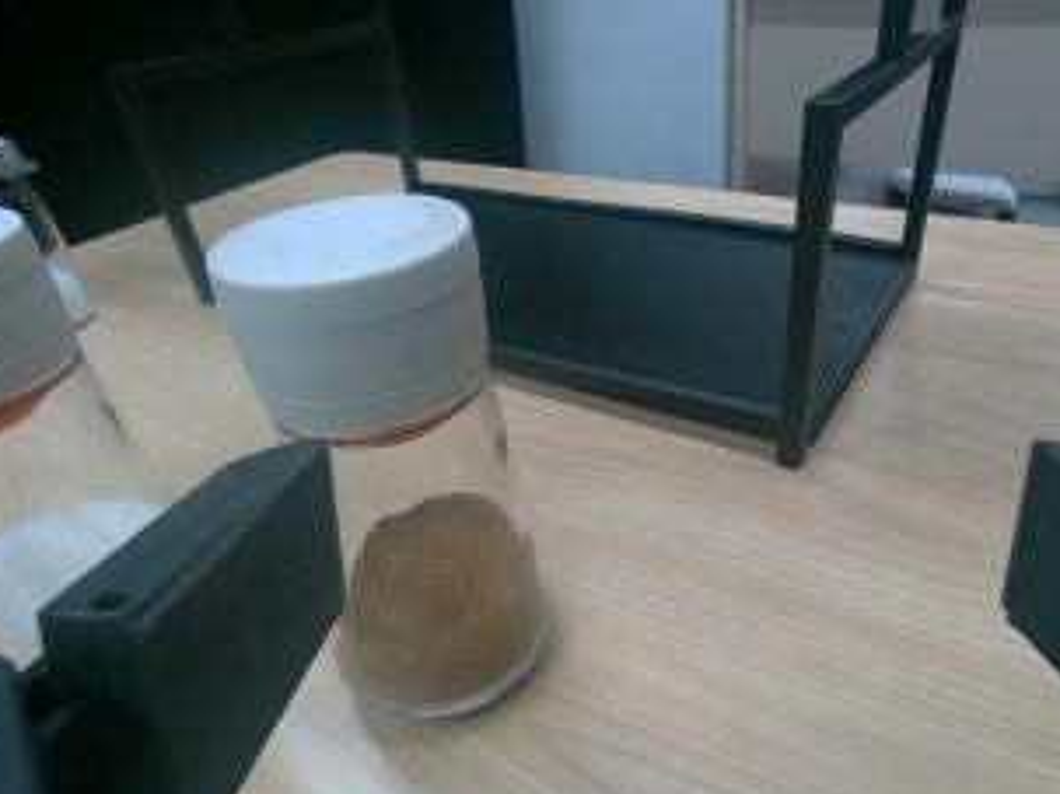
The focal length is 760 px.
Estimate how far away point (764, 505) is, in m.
0.320
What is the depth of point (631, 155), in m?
2.018
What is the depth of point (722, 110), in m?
1.826
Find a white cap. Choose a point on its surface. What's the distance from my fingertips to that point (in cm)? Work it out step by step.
Where the fingertips would meet: pixel (664, 464), depth ≈ 11.2 cm
White cap: pixel (344, 274), depth ≈ 15.8 cm
Ahead = object depth − fingertip depth = 15.8 − 11.2 = 4.6 cm
Right of the fingertips ≈ -6.3 cm
Down from the fingertips ≈ -3.7 cm
Distance = √(ahead² + right² + down²) = √(4.6² + (-6.3)² + (-3.7)²) = 8.6 cm
